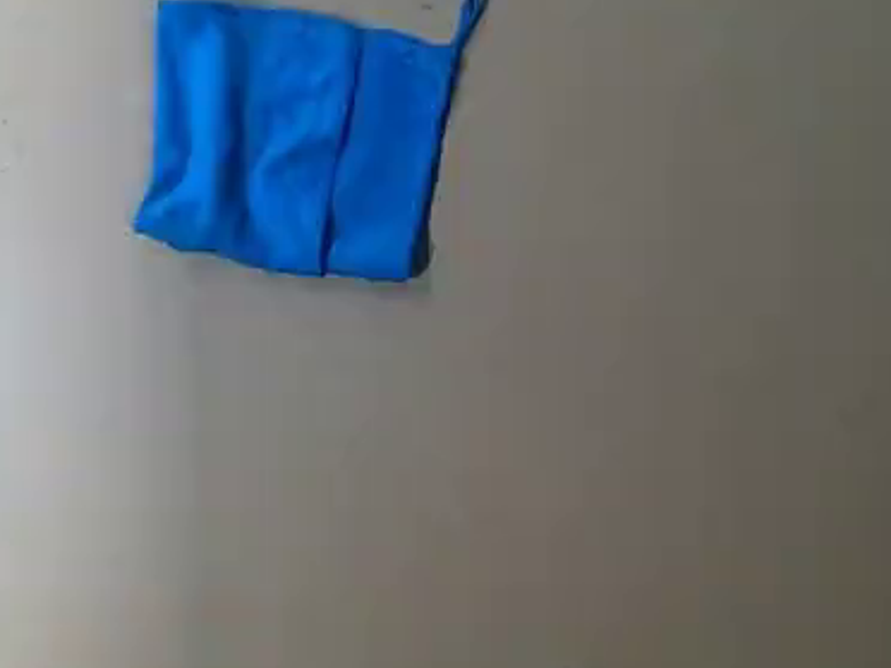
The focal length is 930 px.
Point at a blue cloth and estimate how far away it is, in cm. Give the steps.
Location: (302, 120)
Edge pixels: (156, 97), (444, 129)
Apparent span = √((444 - 156)² + (129 - 97)²) = 290 px
Real span ≈ 17.0 cm
Depth = focal length · real span / apparent span = 930 · 17.0 / 290 = 54.5 cm
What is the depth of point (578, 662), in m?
0.611
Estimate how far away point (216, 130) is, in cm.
54.2
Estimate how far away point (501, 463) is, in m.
0.588
